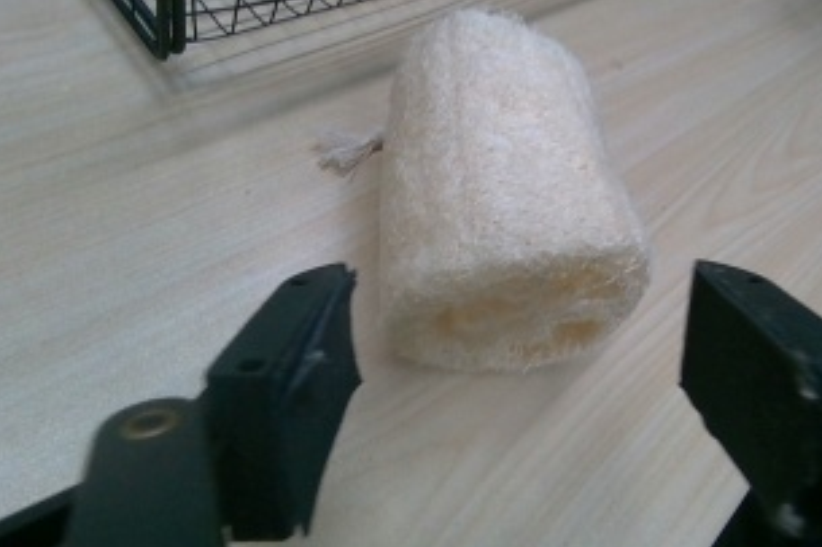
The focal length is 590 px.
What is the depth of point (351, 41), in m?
0.206
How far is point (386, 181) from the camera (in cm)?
14.4
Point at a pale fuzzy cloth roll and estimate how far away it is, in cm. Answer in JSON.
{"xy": [513, 238], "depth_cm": 11.6}
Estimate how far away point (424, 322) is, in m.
0.140
